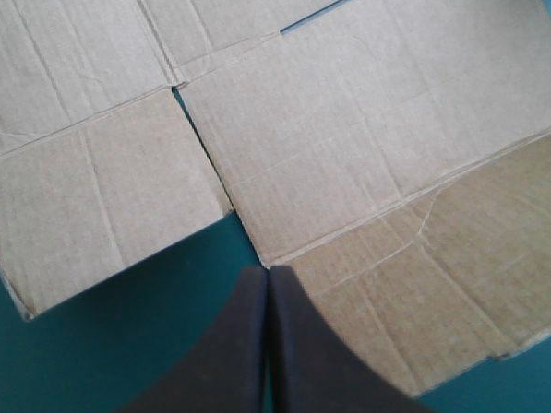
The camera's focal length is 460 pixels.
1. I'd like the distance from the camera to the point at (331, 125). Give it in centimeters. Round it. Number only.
22
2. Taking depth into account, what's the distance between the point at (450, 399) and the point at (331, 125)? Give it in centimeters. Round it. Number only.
14
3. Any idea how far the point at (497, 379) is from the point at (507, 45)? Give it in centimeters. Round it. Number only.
16
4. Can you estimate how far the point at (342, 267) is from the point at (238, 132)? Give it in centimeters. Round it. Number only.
8
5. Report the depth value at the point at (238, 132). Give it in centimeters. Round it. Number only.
22
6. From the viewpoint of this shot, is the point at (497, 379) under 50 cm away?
yes
